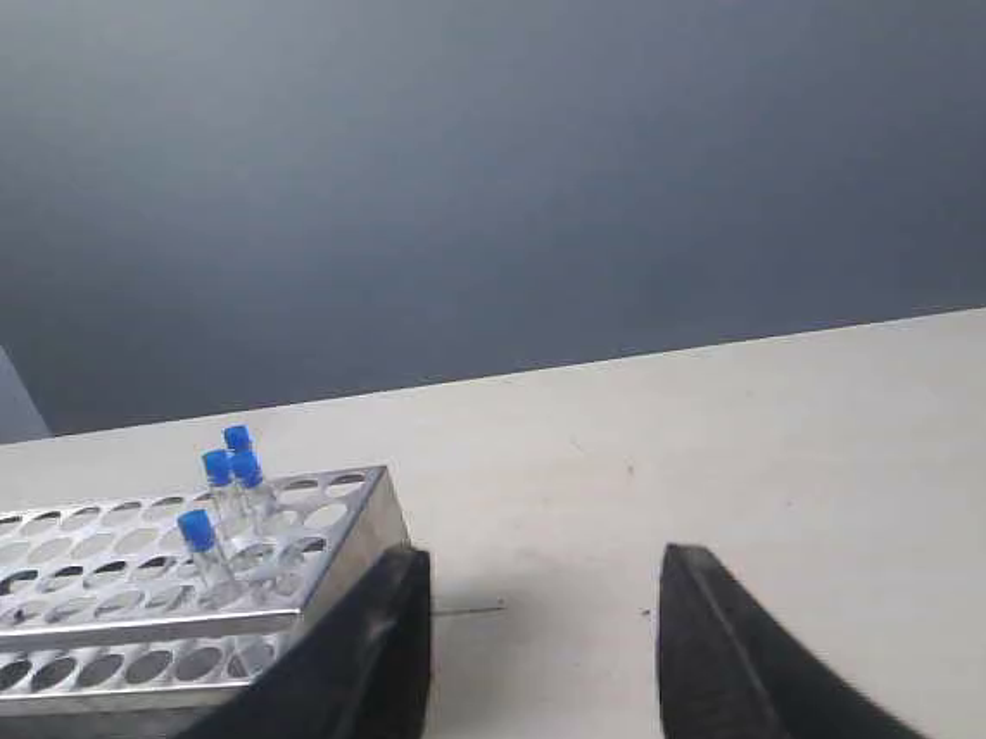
Robot self-check: advance 13 in in gripper direction; still short of the rack located at (175, 605)? True or false? If it isn't there, say None.
=> false
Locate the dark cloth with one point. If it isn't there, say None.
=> None
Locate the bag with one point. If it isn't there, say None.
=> None
